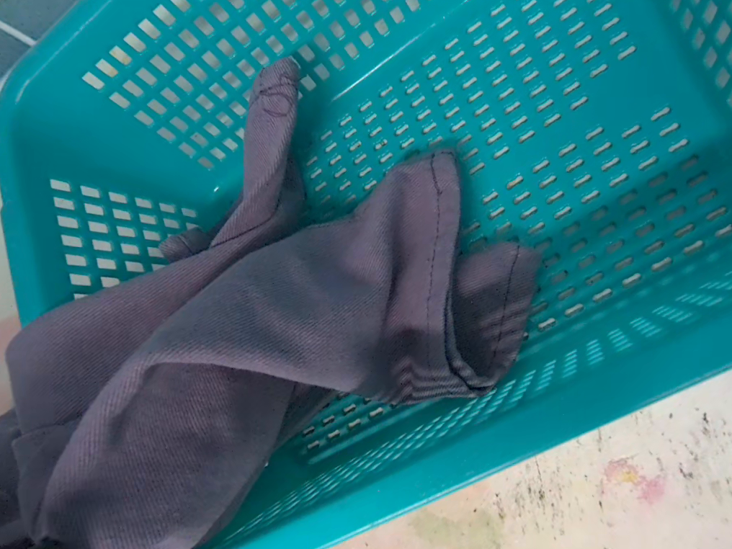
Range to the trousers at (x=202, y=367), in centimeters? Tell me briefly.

Seen from the camera, the trousers at (x=202, y=367) lies at a depth of 20.2 centimeters.

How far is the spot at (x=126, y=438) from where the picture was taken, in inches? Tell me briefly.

Looking through the camera, the spot at (x=126, y=438) is about 7.4 inches away.

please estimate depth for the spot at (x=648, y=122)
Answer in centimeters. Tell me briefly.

The range from the camera to the spot at (x=648, y=122) is 23.2 centimeters.

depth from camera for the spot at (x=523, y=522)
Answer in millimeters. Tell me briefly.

Relative to the camera, the spot at (x=523, y=522) sits at a depth of 226 millimeters.

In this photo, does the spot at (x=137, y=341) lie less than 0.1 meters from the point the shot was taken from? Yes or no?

No.

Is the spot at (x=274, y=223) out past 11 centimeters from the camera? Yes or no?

Yes.

